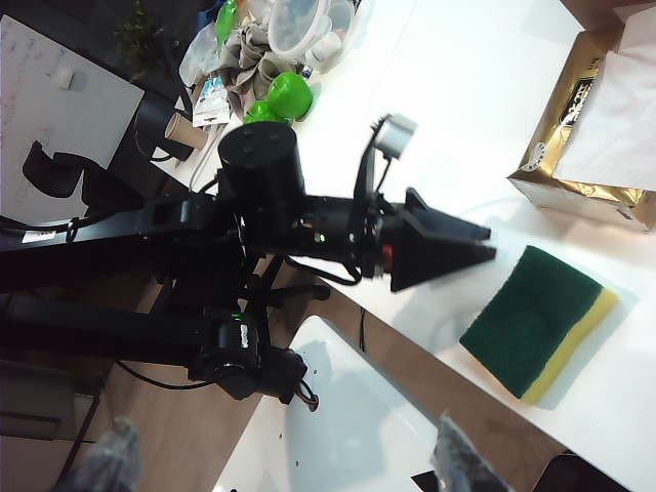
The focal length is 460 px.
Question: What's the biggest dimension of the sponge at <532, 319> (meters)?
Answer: Approximately 0.103m.

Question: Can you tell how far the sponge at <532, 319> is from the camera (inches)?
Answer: Approximately 14.3in.

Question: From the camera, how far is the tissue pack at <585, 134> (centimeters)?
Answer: Approximately 33.9cm.

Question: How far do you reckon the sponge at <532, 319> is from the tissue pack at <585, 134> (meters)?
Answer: Approximately 0.142m.

